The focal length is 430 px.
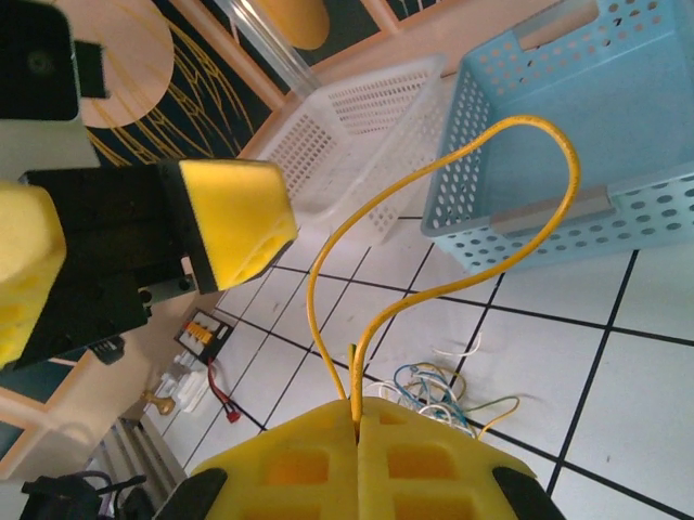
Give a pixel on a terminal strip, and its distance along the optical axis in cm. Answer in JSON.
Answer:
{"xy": [206, 347], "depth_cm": 64.2}

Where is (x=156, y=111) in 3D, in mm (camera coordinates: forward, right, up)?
(740, -331, 267)

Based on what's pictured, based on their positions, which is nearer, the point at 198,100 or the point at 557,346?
the point at 557,346

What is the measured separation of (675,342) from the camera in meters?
0.271

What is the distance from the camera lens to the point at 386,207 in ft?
1.694

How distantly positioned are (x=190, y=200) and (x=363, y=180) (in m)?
0.304

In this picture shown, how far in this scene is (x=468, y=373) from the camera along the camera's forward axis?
354 millimetres

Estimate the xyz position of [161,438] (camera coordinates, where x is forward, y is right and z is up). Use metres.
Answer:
(0.610, -0.267, -0.250)

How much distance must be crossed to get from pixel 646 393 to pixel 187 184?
0.955ft

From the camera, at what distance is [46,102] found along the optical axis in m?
0.161

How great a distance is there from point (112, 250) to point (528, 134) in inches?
17.69

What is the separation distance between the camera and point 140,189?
180 mm

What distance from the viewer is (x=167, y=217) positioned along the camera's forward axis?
189 mm

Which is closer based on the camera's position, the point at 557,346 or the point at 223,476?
the point at 223,476

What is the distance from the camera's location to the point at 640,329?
0.289 m

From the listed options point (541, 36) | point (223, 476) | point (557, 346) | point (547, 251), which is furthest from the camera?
point (541, 36)

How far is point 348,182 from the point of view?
0.691 metres

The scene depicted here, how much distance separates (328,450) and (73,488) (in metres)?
0.498
